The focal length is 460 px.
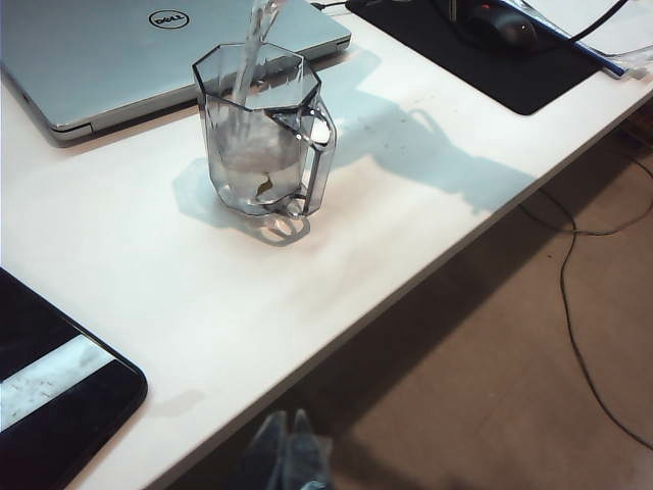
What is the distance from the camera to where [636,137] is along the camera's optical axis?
187.1 cm

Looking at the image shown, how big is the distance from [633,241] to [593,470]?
80.0 centimetres

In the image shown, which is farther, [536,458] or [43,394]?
[536,458]

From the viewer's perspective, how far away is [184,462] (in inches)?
9.76

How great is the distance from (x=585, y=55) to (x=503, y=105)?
0.648 feet

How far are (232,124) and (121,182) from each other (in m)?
0.127

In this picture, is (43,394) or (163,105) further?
(163,105)

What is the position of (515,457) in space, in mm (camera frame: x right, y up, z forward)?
(393, -461, 1014)

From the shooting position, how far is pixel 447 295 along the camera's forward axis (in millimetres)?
1259

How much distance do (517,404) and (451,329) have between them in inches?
8.97

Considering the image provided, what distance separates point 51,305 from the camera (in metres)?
0.278

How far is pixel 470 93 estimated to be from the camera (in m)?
0.515

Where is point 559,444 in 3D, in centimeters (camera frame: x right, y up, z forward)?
(50.4, -44.6, 104.6)

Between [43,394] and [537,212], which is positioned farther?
[537,212]

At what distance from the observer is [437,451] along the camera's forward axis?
39.32 inches

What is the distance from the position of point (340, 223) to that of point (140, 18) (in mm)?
315

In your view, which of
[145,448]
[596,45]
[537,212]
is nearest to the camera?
[145,448]

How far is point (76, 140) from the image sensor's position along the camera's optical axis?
382 mm

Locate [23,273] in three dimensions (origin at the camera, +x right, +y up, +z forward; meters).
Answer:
(-0.200, -0.017, 0.299)

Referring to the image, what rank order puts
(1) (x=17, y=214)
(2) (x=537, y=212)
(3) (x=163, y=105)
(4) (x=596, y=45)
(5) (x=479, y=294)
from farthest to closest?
(2) (x=537, y=212) → (5) (x=479, y=294) → (4) (x=596, y=45) → (3) (x=163, y=105) → (1) (x=17, y=214)

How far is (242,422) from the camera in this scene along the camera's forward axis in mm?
273

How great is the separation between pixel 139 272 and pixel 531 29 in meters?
0.542

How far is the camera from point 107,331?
0.282 m
